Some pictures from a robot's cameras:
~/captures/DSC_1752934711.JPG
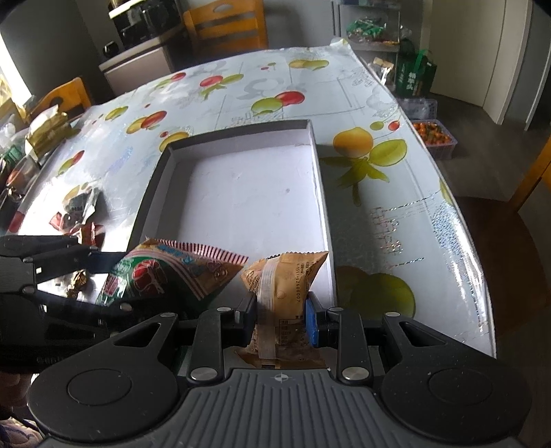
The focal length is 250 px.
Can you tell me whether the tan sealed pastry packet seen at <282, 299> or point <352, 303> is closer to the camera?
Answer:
the tan sealed pastry packet seen at <282, 299>
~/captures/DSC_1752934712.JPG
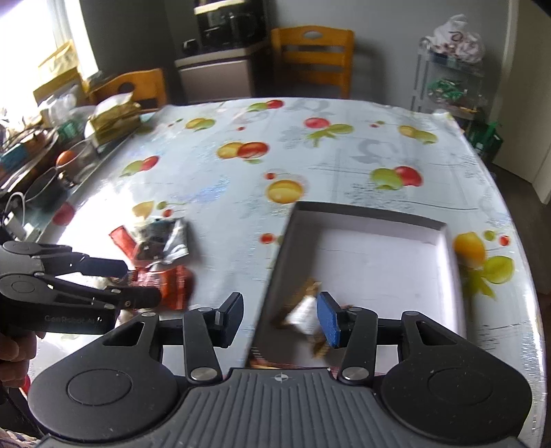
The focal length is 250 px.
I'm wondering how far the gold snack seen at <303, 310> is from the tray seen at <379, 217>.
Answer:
14.9 cm
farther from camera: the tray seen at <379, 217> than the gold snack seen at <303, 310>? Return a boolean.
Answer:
true
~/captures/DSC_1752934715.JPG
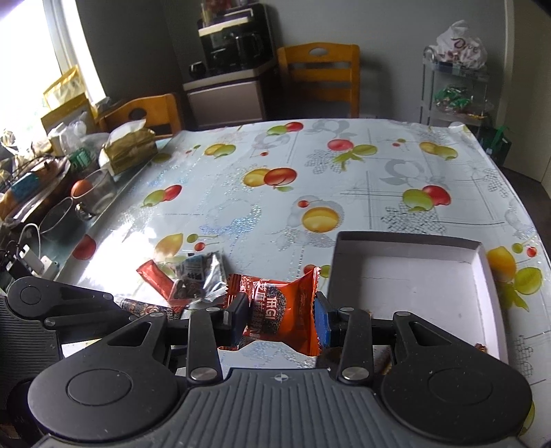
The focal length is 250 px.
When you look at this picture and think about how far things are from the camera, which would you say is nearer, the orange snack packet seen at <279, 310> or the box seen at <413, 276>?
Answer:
the orange snack packet
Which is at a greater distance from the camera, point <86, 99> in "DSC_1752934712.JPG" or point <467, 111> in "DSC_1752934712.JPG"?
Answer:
point <467, 111> in "DSC_1752934712.JPG"
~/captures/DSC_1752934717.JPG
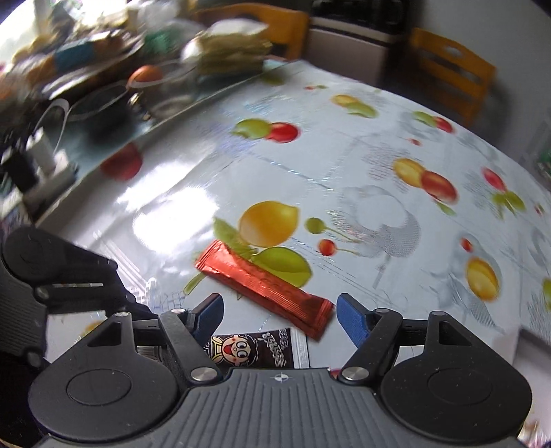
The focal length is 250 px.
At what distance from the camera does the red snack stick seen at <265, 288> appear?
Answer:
21.1 cm
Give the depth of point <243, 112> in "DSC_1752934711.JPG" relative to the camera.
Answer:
38.9 cm
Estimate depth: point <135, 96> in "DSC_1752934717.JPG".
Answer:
28.1 cm
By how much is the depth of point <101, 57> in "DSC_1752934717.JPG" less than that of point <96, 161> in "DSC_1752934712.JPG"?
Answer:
12.2 cm
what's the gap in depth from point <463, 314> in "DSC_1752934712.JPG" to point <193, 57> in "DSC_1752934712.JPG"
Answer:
79.2 cm
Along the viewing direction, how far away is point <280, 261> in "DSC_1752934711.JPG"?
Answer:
15.0 cm
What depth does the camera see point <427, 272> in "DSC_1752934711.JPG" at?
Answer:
19.7 cm
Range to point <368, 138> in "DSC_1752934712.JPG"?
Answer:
46.1 cm
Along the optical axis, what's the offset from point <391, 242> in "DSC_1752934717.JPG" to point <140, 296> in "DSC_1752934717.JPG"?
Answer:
-4.4 cm
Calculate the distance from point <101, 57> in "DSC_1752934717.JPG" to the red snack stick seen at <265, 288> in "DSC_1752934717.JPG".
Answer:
61.2 cm
